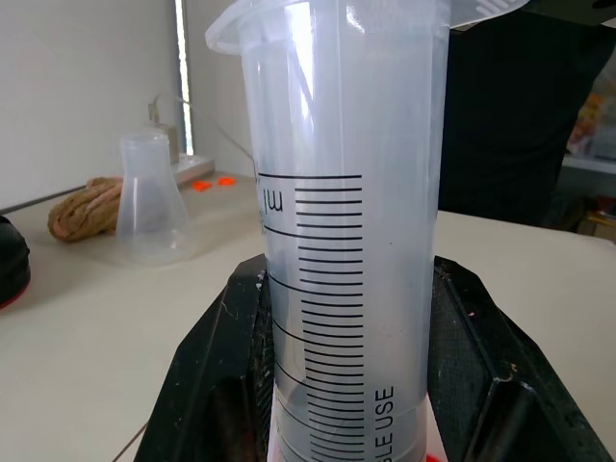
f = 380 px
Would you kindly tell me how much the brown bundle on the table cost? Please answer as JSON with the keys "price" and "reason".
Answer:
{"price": null, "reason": "The price of the brown bundle can't be told from the photo."}
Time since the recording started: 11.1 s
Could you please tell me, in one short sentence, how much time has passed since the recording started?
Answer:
11.1 s have passed since the recording started.
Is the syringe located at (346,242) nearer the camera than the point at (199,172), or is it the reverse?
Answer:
The syringe located at (346,242)
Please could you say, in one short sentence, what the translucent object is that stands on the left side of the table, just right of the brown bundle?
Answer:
It is a translucent conical flask.
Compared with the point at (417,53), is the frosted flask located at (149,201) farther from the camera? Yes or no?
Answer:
Yes
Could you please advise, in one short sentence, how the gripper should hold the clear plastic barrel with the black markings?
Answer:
Grip it gently but firmly around its sides so that it neither slips nor gets squashed.
